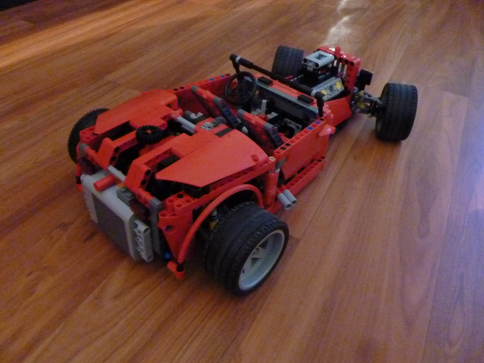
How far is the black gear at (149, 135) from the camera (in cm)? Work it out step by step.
Edge pixels: (135, 134), (163, 134)
Real span: about 2.2 cm
Apparent span = 163 - 135 = 28 px
Focal length: about 390 px
Distance from the camera = focal length * real span / apparent span = 390 * 2.2 / 28 = 30.6 cm
